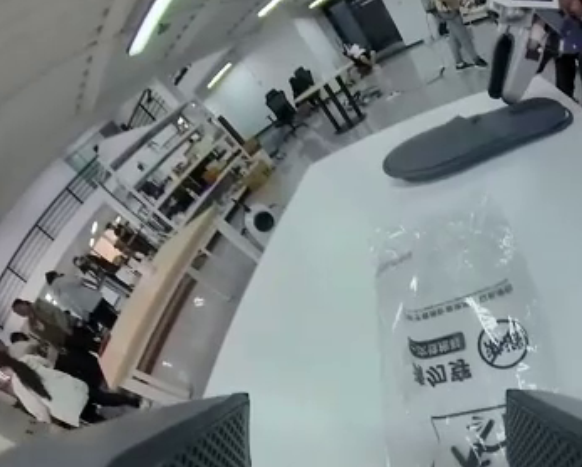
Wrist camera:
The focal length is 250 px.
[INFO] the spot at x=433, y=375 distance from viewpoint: 15 cm
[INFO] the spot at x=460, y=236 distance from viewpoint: 22 cm
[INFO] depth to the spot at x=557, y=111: 20 cm
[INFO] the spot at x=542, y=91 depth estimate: 28 cm
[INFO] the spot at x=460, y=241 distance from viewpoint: 22 cm
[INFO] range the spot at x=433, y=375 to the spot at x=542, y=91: 52 cm
